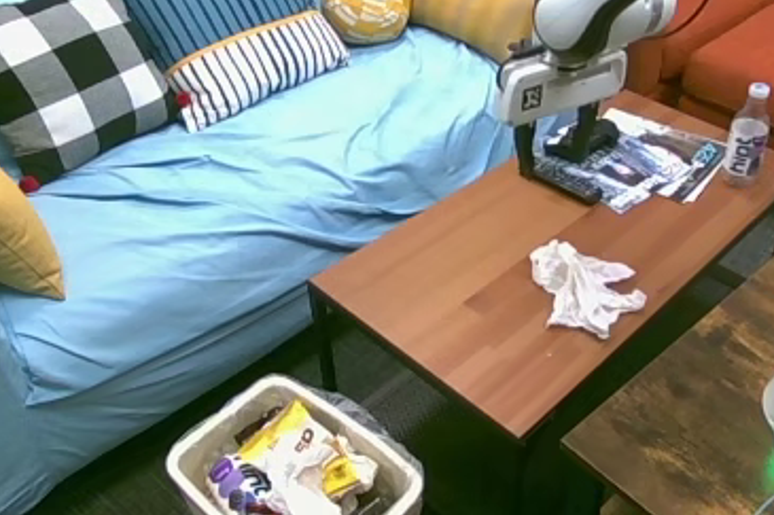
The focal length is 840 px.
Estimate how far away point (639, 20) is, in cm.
93.5
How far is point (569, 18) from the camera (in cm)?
89.2
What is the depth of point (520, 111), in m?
1.072
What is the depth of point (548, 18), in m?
0.908
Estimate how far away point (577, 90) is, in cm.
111.3
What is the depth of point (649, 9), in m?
0.942
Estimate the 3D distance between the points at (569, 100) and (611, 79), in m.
0.073
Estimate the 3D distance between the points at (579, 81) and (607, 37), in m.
0.207
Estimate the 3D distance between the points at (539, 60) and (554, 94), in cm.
5.2
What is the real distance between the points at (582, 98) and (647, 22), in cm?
19.7
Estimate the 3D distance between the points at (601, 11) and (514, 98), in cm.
21.5
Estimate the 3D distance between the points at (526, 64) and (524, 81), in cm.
2.4
